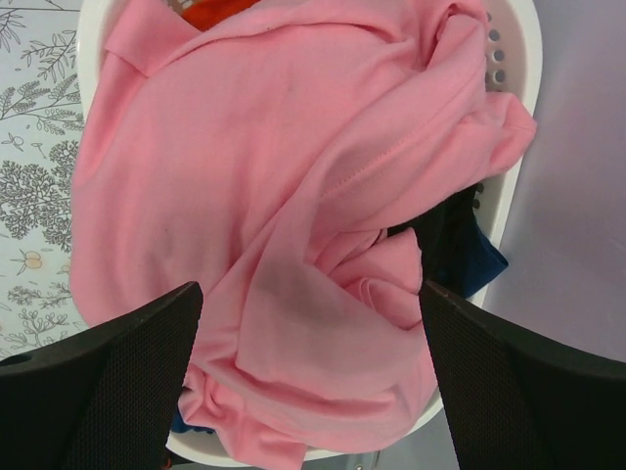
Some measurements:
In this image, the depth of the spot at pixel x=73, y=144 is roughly 262 mm.
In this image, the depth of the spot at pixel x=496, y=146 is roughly 220 mm.
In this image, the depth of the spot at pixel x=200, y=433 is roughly 306 mm.
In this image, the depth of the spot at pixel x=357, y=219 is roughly 175 mm.
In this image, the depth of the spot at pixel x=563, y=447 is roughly 65 mm.
